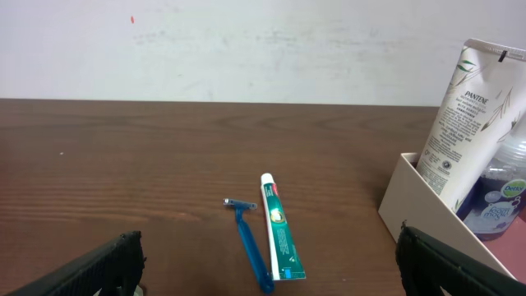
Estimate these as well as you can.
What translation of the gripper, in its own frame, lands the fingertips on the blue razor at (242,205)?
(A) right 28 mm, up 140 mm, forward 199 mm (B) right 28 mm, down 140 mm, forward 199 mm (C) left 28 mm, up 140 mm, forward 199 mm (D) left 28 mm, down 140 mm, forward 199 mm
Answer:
(D)
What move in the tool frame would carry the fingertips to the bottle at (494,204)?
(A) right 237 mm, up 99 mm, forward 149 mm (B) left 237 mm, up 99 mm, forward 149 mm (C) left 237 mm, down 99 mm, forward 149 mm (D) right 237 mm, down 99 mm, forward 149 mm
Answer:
(D)
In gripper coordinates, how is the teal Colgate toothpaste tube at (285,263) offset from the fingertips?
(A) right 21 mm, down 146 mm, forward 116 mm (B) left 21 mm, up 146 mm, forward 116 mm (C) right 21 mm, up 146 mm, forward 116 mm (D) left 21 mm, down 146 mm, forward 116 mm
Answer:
(A)
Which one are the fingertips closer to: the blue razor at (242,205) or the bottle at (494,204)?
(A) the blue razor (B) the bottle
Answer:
(A)
